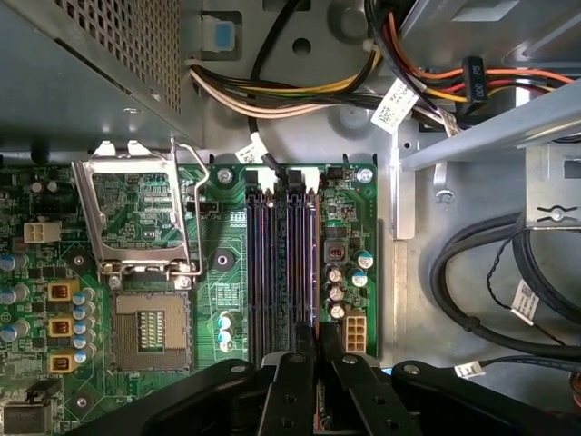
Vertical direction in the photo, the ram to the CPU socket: down.
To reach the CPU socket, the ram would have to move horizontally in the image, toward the left.
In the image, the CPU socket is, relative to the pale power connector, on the left.
